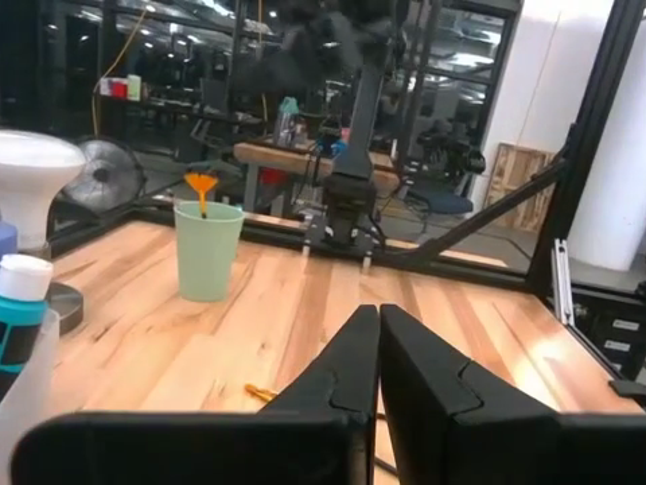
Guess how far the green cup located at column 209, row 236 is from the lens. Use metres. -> 0.490 metres
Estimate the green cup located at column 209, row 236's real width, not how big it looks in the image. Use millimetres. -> 67 millimetres
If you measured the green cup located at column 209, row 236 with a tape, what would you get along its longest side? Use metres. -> 0.123 metres
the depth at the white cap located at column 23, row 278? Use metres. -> 0.252 metres
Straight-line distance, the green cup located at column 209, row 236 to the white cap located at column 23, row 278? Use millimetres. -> 243 millimetres
